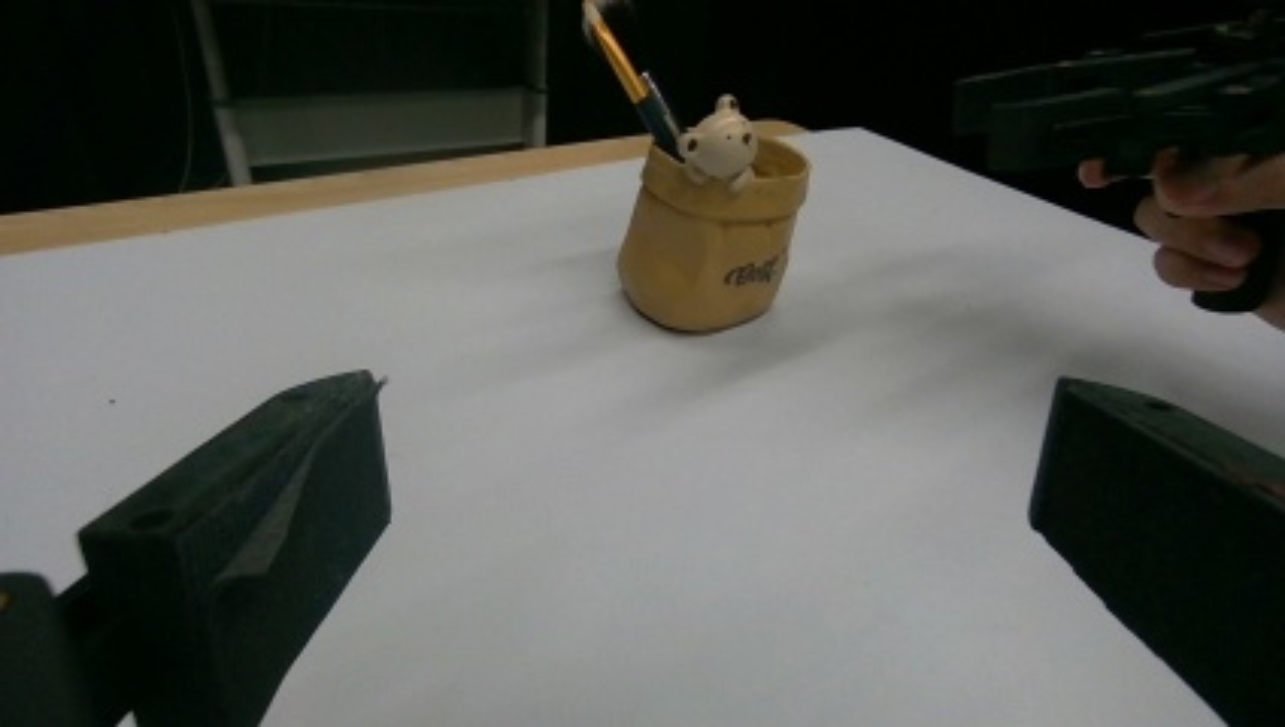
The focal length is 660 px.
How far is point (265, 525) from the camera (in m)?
0.061
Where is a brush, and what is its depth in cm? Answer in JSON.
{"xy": [634, 83], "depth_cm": 29.5}
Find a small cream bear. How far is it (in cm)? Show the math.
Location: (716, 143)
Endpoints: (694, 179), (750, 123)
Apparent span = √((750 - 694)² + (179 - 123)²) = 79 px
True span ≈ 3.1 cm
Depth = focal length · true span / apparent span = 660 · 3.1 / 79 = 25.9 cm
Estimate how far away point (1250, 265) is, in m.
0.262
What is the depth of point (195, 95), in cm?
141.3
